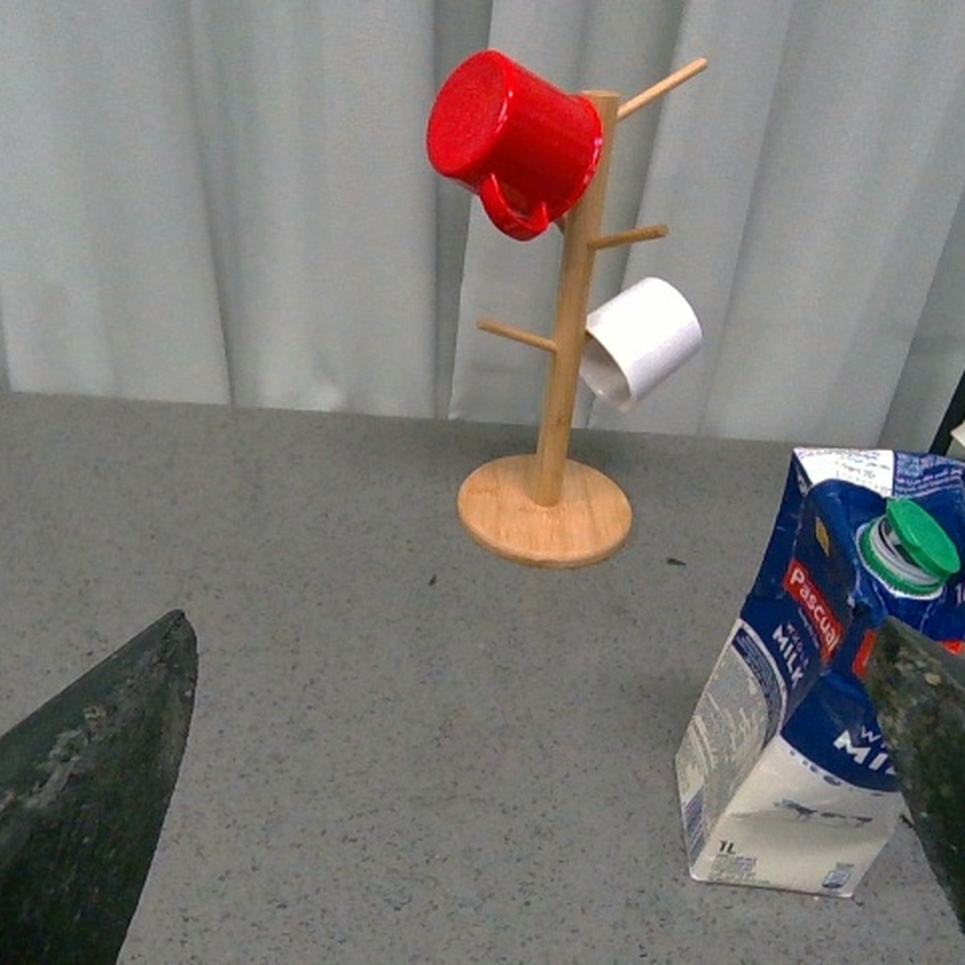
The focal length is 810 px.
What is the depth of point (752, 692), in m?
0.35
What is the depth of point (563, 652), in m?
0.49
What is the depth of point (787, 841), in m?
0.34
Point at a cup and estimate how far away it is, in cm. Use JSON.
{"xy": [507, 135], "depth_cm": 39.8}
